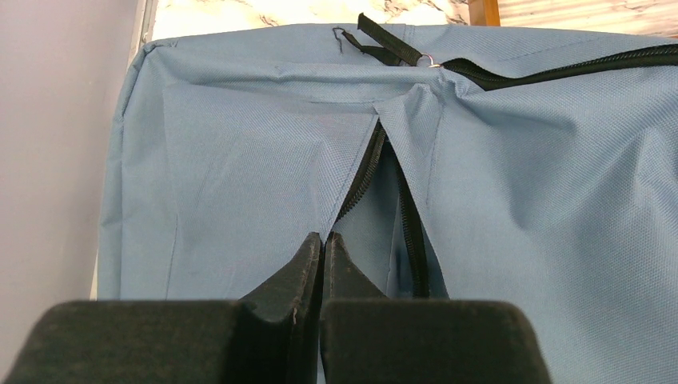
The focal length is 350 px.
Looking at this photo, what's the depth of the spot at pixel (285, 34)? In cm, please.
About 23.9 centimeters.
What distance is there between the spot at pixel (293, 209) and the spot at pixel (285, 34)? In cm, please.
About 13.1 centimeters.
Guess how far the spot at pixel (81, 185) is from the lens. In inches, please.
About 14.0 inches.
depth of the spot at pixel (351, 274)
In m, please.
About 0.096 meters.
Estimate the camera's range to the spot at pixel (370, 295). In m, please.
About 0.081 meters.
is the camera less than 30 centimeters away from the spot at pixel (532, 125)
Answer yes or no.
Yes.
